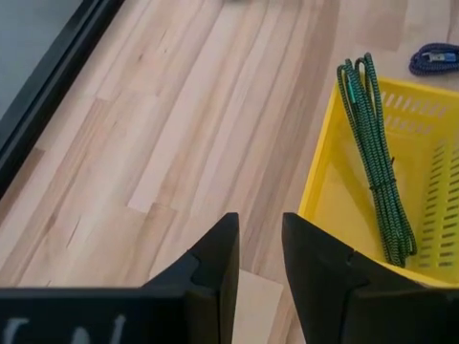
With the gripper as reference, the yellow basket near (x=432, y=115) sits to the right.
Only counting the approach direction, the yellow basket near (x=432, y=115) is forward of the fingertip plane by 6 in.
